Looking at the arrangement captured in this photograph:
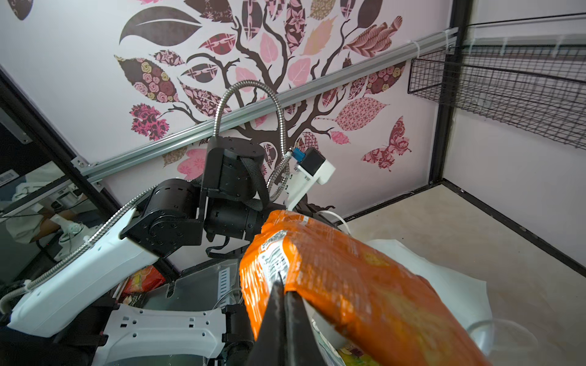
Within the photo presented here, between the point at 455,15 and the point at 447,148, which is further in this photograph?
the point at 447,148

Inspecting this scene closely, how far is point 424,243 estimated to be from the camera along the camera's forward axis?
585mm

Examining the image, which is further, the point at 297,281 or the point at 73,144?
the point at 73,144

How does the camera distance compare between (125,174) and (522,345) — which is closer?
(522,345)

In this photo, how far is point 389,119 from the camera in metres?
0.65

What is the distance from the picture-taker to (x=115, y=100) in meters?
0.47

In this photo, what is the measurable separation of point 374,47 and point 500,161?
0.46 m

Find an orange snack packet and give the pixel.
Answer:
(349, 285)

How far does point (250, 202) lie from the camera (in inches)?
10.59

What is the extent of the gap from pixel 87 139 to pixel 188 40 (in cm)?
33.3

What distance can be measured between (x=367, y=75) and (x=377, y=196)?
42.3 centimetres

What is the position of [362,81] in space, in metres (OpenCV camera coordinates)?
(0.217, -0.239, 0.570)

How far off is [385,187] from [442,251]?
0.27 metres

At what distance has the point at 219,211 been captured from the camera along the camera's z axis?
0.874 feet

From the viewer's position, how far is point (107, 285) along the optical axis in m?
0.26

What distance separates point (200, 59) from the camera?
1.533 feet

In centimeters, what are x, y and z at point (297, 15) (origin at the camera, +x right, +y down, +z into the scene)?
(3.1, -33.7, 46.7)

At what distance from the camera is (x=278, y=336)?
63 millimetres
